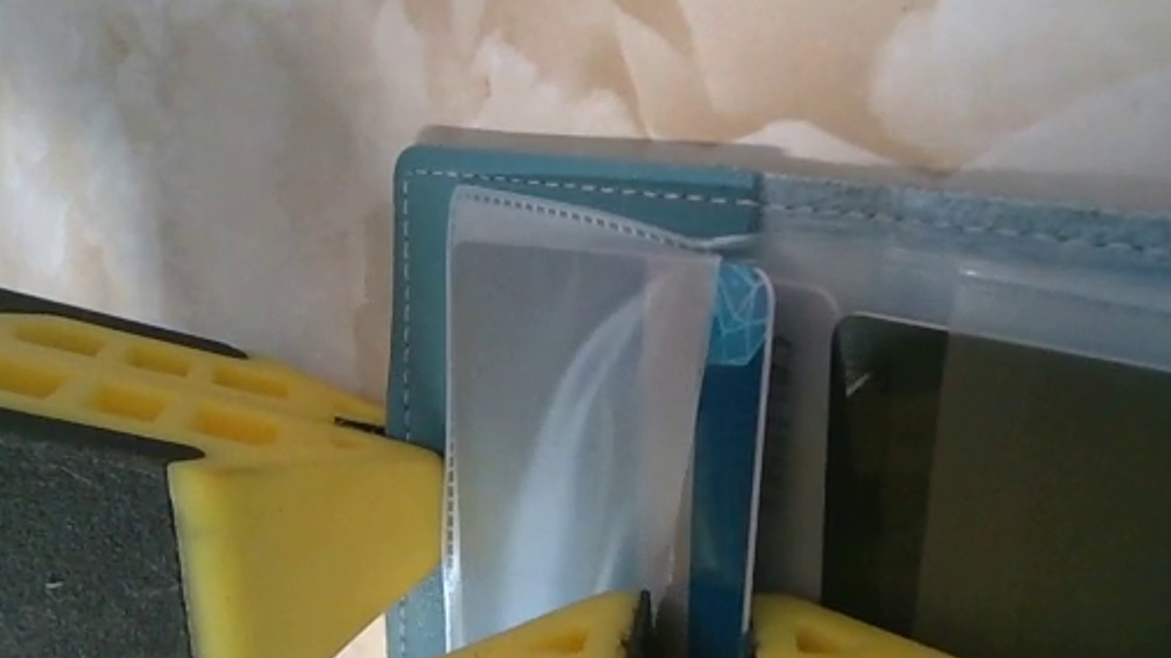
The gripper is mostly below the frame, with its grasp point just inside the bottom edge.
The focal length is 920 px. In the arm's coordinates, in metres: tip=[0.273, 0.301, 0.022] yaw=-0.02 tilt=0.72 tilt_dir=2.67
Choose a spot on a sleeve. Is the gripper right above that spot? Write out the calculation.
Sleeve: pixel (558, 447)
Going straight down, the gripper lands at: (694, 639)
Gap right in the picture: about -0.023 m
Gap up in the picture: about 0.015 m
Picture right, in the arm's axes = (cos(yaw), sin(yaw)) = (cos(-0.02), sin(-0.02)) = (1.000, -0.020)
Picture up, in the arm's axes = (-sin(yaw), cos(yaw)) = (0.020, 1.000)
Move = gap right * picture right + gap up * picture up = -0.023 * (1.000, -0.020) + 0.015 * (0.020, 1.000) = (-0.023, 0.015) m
Target = tip + move = (0.273, 0.301) + (-0.023, 0.015) = (0.250, 0.316) m
Distance to move = sqrt((-0.023)^2 + 0.015^2) = 0.027 m
Lined up (within 0.02 m)? 0.027 >= 0.02, so no
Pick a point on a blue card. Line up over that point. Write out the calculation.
Blue card: pixel (737, 398)
Going straight down, the gripper lands at: (694, 639)
Gap right in the picture: about 0.005 m
Gap up in the picture: about 0.027 m
Picture right, in the arm's axes = (cos(yaw), sin(yaw)) = (cos(-0.02), sin(-0.02)) = (1.000, -0.020)
Picture up, in the arm's axes = (-sin(yaw), cos(yaw)) = (0.020, 1.000)
Move = gap right * picture right + gap up * picture up = 0.005 * (1.000, -0.020) + 0.027 * (0.020, 1.000) = (0.006, 0.027) m
Target = tip + move = (0.273, 0.301) + (0.006, 0.027) = (0.279, 0.328) m
Distance to move = sqrt(0.006^2 + 0.027^2) = 0.028 m
Lined up to begin with (within 0.02 m)? 0.028 >= 0.02, so no
